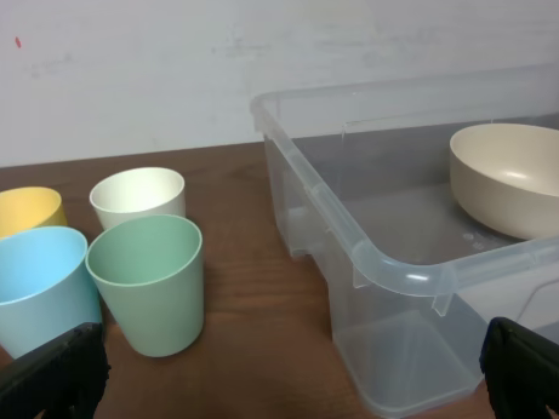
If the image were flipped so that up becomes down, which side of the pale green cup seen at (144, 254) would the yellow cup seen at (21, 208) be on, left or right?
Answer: left
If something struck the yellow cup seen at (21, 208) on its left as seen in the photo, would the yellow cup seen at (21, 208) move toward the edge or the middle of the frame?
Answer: the middle
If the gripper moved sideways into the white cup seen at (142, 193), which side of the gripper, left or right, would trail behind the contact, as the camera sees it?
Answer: right
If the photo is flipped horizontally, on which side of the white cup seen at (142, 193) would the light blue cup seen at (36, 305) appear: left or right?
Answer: right
